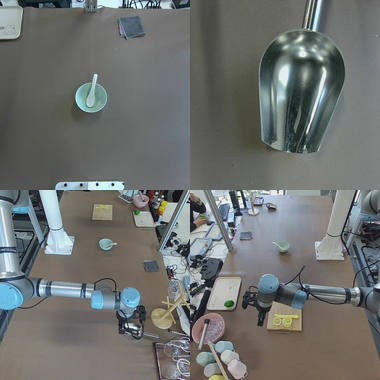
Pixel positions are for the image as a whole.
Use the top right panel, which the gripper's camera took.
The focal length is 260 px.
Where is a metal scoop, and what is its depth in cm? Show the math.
Position in the image: (301, 105)
Opposite edges: (259, 64), (344, 64)
Size in pixels = 344 - 259 = 85 px
Real size ≈ 9.3 cm
Distance from the camera = focal length · real size / size in pixels = 260 · 9.3 / 85 = 28.4 cm
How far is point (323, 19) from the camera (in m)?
0.329
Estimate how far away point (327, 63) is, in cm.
29.5
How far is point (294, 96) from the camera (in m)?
0.304
